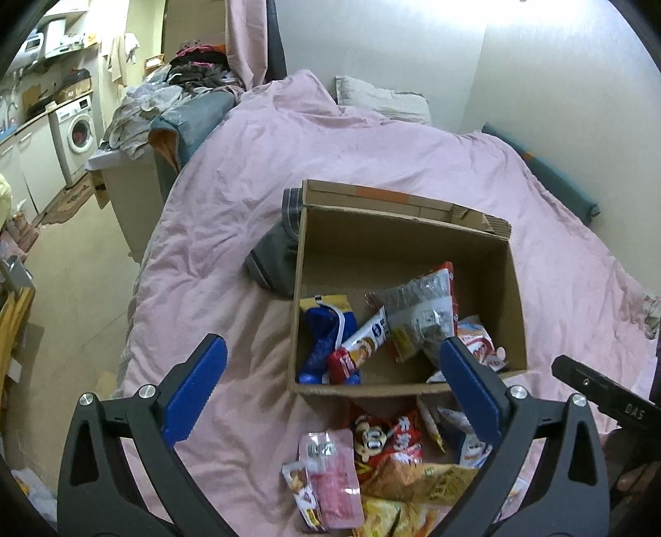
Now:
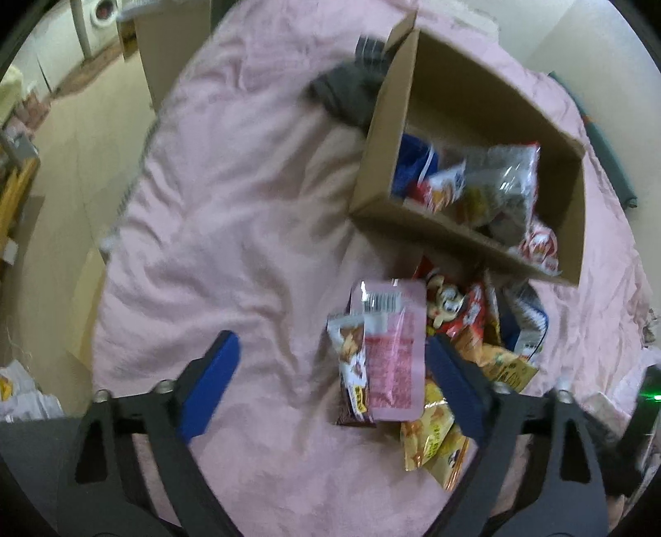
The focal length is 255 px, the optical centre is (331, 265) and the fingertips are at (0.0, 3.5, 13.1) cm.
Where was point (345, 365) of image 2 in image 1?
[296, 496]
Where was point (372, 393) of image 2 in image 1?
[324, 511]
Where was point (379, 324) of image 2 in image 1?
[319, 465]
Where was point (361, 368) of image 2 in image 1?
[309, 496]
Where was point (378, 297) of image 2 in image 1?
[317, 445]
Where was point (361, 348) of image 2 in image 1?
[307, 483]
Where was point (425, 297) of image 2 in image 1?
[353, 441]
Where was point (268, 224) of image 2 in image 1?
[228, 403]
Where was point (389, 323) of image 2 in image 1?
[326, 463]
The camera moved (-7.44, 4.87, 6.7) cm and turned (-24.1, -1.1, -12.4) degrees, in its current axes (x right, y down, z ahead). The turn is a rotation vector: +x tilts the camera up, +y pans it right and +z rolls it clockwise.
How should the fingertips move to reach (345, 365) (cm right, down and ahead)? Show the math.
In image 1: (296, 496)
Lens distortion: too large to triangulate
Depth by eye ~ 16.3 cm
Right of the camera ~ 1.0 cm
Down from the camera ~ 6.8 cm
Offset = (right, down, depth) - fingertips = (1.0, 6.8, 16.3) - (0.0, 3.5, 13.1) = (1.0, 3.3, 3.2) cm
Between the fingers? no
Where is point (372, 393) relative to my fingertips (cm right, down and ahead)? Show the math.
In image 1: (324, 511)
Lens distortion: too large to triangulate
Depth by eye ~ 16.9 cm
Right of the camera ~ 3.0 cm
Down from the camera ~ 9.5 cm
Offset = (right, down, depth) - fingertips = (3.0, 9.5, 16.9) - (0.0, 3.5, 13.1) = (3.0, 6.0, 3.8) cm
Between the fingers? no
